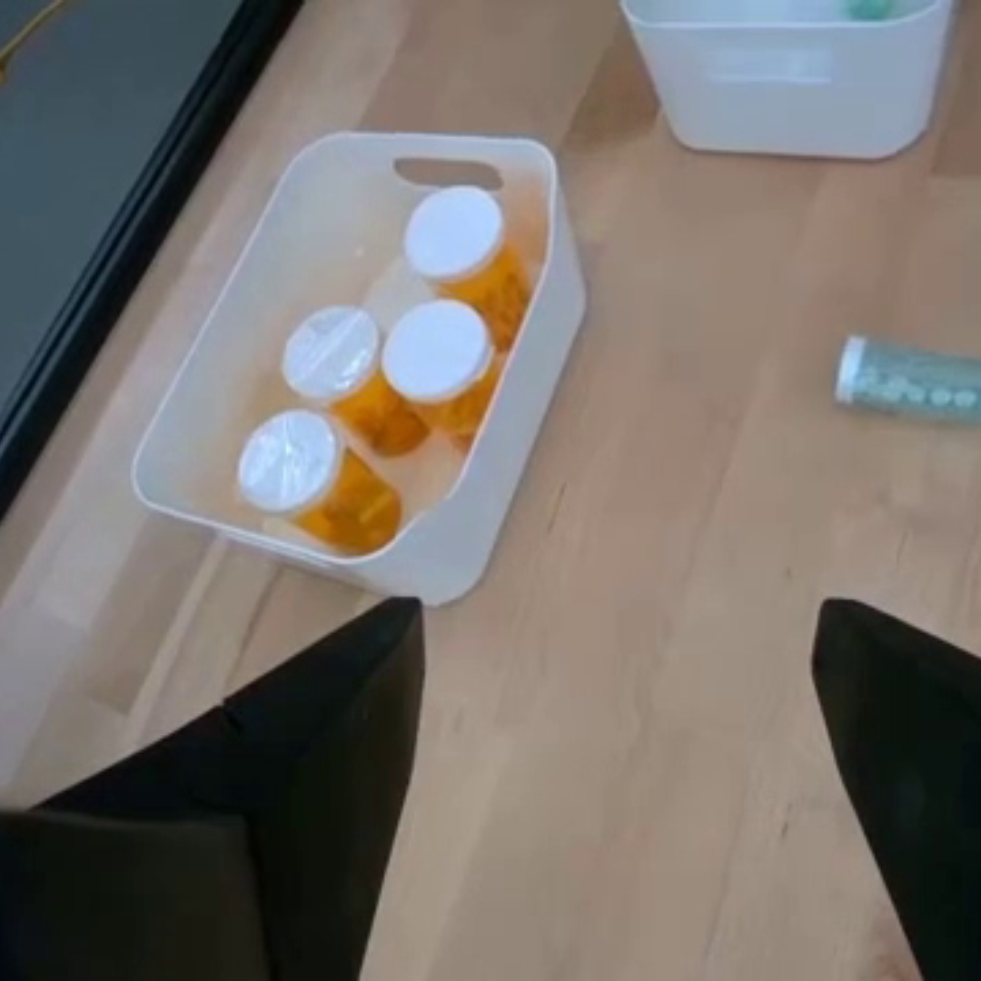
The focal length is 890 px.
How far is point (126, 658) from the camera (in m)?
0.436
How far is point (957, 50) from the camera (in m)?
0.431
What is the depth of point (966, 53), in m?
0.429
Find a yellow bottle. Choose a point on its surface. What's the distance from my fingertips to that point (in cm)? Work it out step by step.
Where the fingertips would meet: at (615, 654), depth ≈ 11.0 cm
Yellow bottle: at (461, 257), depth ≈ 37.8 cm
Ahead = object depth − fingertip depth = 37.8 − 11.0 = 26.8 cm
Right of the fingertips ≈ -4.1 cm
Down from the fingertips ≈ -12.3 cm
Straight-line distance = √(ahead² + right² + down²) = √(26.8² + (-4.1)² + (-12.3)²) = 29.8 cm
